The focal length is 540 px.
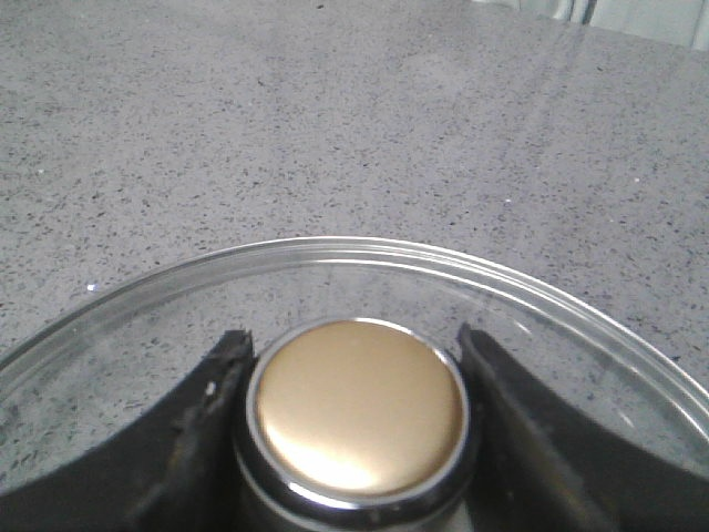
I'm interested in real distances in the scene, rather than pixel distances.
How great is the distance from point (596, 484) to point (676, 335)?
18.6 centimetres

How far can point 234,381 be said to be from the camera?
0.306ft

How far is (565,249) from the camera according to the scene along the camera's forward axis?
254 mm

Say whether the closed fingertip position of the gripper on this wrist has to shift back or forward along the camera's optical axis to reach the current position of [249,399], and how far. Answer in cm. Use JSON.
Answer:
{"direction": "back", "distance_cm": 2.7}

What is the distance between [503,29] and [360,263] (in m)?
0.301

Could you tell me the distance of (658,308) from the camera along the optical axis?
0.230 meters

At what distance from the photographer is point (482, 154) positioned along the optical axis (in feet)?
1.015

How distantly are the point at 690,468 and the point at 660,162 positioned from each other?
192mm

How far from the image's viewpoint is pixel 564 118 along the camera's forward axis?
1.130 feet

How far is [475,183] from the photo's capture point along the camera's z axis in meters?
0.289

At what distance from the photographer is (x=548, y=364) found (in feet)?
0.671

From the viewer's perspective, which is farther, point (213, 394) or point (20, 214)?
point (20, 214)

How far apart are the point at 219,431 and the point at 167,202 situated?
195 mm

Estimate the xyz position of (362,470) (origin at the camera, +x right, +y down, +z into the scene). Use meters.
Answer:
(0.001, 0.033, 0.080)

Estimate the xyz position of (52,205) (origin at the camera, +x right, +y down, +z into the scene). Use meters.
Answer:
(-0.140, -0.018, 0.255)

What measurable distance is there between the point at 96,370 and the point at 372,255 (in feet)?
0.371

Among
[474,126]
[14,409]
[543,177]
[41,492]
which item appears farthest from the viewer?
[474,126]

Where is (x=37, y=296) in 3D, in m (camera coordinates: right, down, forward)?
(-0.125, 0.021, 0.216)

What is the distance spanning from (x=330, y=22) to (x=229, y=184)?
0.221 meters

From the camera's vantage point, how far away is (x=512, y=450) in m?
0.088

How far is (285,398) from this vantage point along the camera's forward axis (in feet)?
0.292

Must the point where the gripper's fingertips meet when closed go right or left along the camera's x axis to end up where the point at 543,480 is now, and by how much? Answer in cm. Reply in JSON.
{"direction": "right", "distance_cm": 2.7}

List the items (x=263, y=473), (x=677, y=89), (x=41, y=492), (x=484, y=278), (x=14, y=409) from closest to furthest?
(x=41, y=492) → (x=263, y=473) → (x=14, y=409) → (x=484, y=278) → (x=677, y=89)

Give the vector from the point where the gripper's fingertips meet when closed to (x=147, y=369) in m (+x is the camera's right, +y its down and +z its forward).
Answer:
(-0.072, 0.011, 0.077)

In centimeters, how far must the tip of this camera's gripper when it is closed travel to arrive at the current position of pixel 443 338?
10.1

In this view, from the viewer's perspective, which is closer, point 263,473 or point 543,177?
point 263,473
